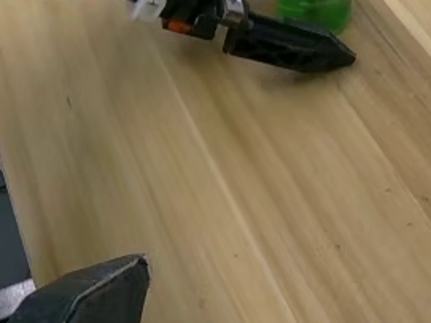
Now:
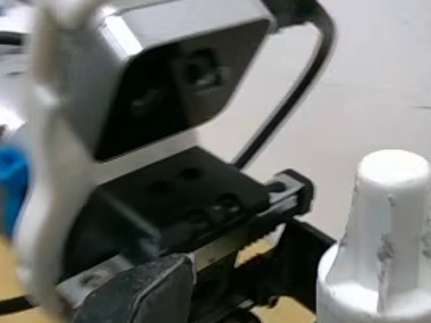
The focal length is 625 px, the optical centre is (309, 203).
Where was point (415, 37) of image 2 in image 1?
out of view
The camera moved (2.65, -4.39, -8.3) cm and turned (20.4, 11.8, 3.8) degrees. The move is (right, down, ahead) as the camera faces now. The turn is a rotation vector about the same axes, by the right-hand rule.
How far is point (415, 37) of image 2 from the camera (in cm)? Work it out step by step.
Match in image 1: out of view, so can't triangulate
Depth ~ 33.5 cm
